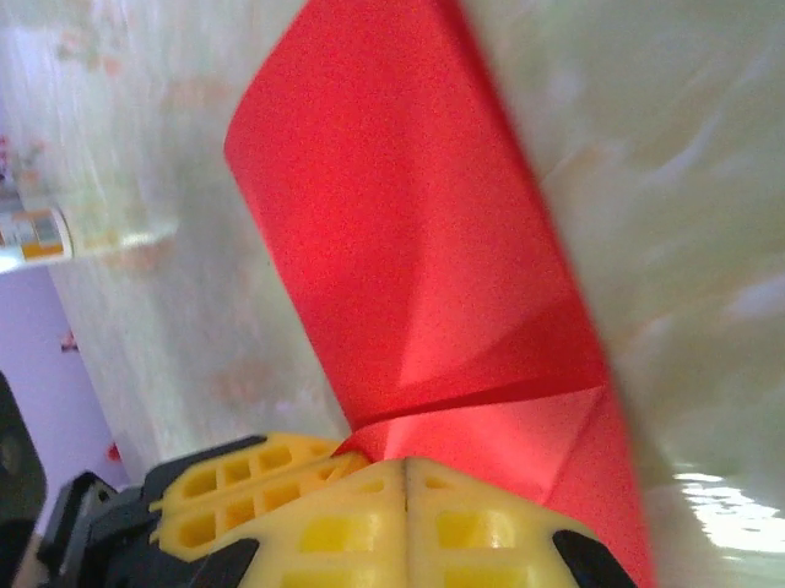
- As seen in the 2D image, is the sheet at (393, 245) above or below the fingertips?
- Above
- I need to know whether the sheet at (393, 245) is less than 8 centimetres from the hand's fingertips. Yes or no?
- Yes
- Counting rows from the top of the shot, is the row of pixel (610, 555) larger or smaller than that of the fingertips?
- Larger
